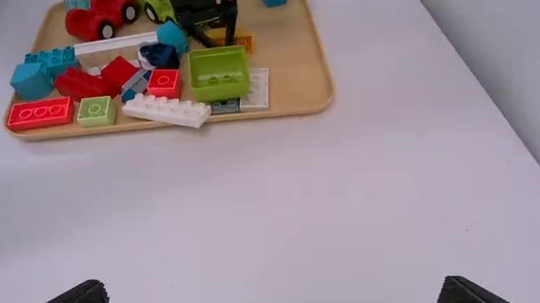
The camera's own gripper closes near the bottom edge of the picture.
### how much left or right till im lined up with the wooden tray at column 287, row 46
Right by 1.8 cm.

